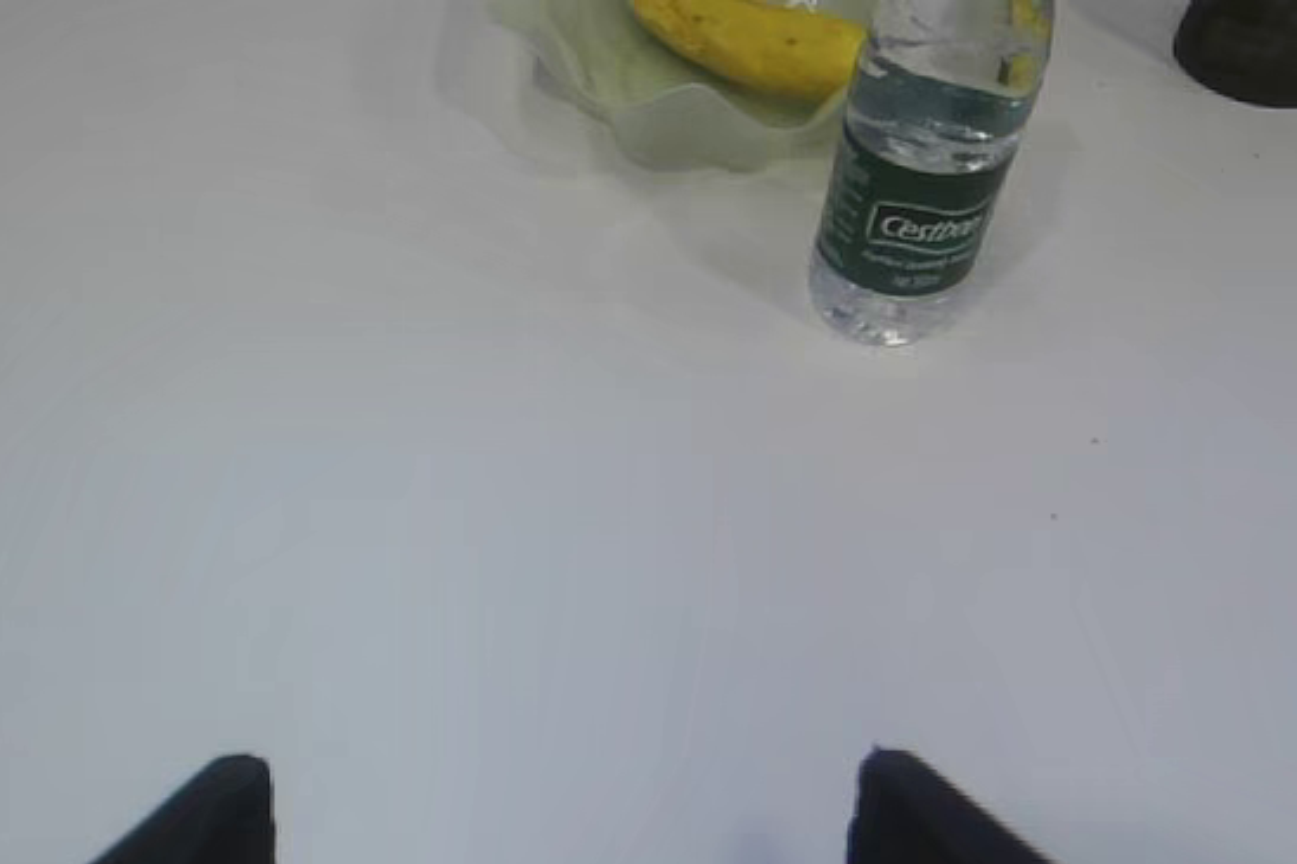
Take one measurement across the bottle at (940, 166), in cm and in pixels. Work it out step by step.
Physical size ≈ 5.6 cm
Edge pixels: (842, 135), (1000, 185)
Size in pixels = √((1000 − 842)² + (185 − 135)²) = 166 px
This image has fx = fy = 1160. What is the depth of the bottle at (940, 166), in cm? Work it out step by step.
Depth = focal length × physical size / size in pixels = 1160 × 5.6 / 166 = 39.1 cm
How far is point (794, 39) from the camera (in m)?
0.498
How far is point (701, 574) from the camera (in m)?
0.391
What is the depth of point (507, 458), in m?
0.422
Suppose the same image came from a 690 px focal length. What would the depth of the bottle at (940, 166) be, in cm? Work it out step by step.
Depth = focal length × physical size / size in pixels = 690 × 5.6 / 166 = 23.3 cm
